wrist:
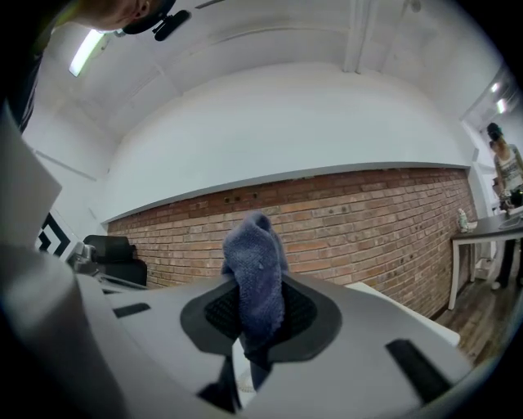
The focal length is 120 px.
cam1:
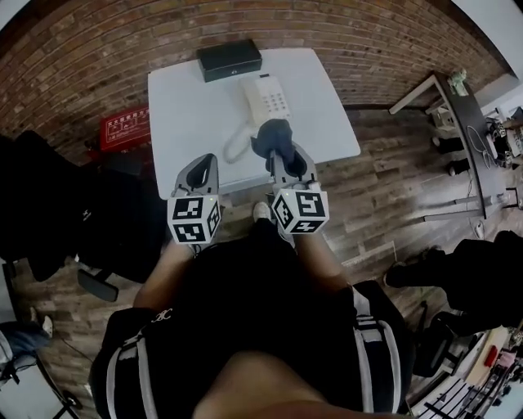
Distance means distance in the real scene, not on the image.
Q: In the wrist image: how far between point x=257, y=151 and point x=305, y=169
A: ~0.299 metres
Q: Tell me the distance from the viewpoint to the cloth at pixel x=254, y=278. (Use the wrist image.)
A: Looks like 0.073 metres.
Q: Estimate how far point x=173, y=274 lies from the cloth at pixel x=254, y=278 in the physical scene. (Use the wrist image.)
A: 1.093 metres or so.
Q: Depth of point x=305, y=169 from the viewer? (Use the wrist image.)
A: Roughly 0.635 metres from the viewpoint.
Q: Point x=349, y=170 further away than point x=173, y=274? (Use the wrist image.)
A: no
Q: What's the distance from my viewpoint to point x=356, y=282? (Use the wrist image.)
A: Roughly 0.572 metres from the viewpoint.
